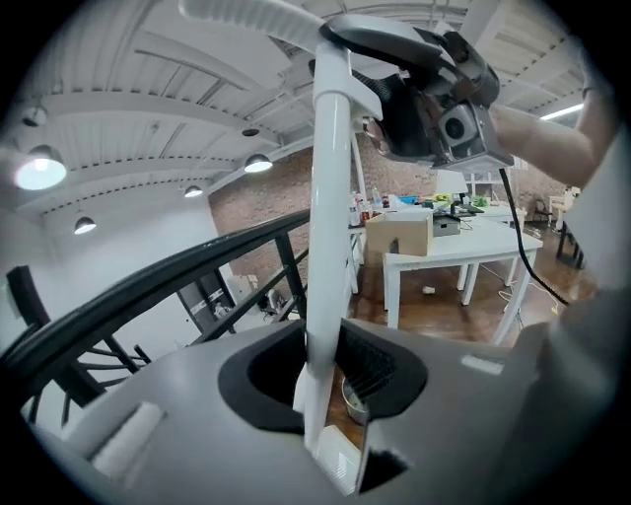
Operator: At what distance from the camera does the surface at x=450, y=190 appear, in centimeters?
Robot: 70.9 cm
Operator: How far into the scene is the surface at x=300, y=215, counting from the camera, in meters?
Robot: 0.836 m
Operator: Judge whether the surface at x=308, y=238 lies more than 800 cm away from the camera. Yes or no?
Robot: no
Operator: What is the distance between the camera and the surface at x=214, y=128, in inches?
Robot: 85.7 in
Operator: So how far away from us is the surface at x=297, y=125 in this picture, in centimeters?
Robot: 310.1 cm
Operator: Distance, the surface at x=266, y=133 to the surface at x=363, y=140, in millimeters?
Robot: 2244 mm
